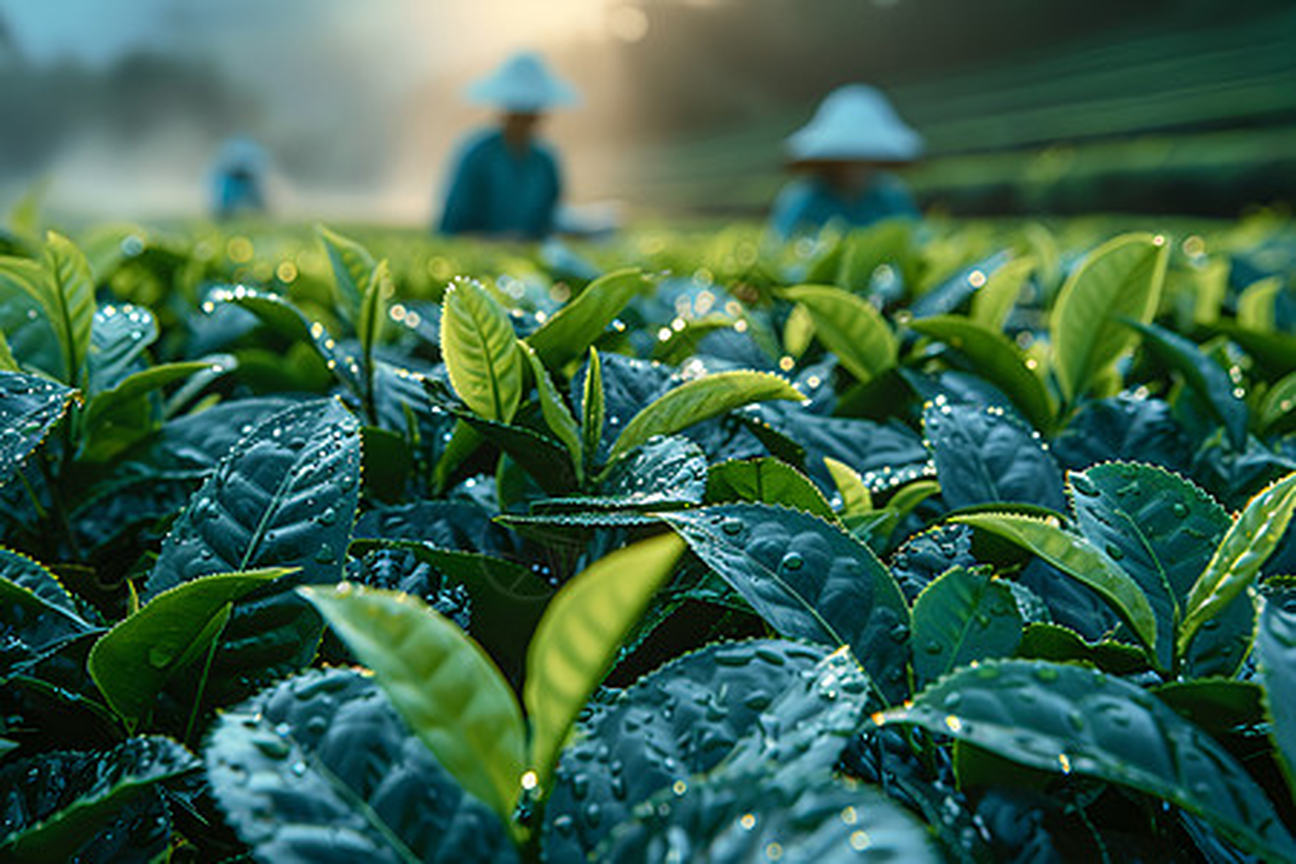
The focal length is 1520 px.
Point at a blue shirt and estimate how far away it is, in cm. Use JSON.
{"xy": [836, 208], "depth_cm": 490.0}
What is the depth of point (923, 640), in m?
1.92
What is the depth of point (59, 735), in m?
1.98
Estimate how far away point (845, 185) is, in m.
5.05
